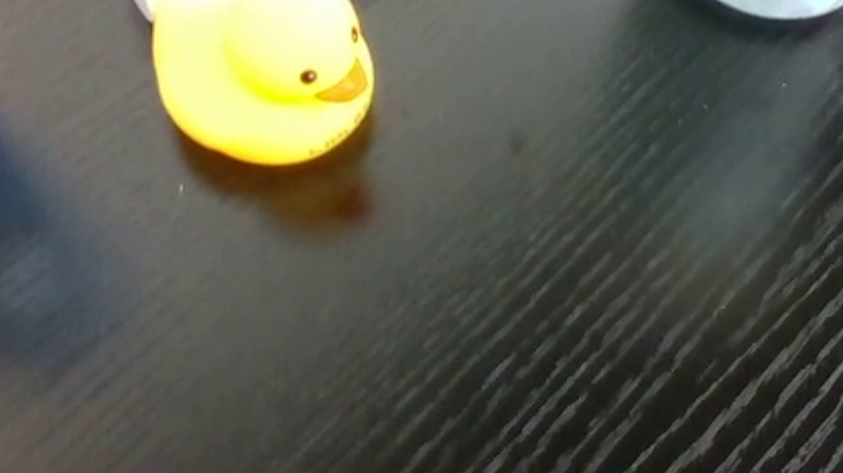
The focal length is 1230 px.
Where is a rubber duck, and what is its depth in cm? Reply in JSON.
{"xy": [265, 72], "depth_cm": 25.5}
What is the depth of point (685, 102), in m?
0.304
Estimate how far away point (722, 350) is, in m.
0.269
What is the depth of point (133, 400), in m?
0.249
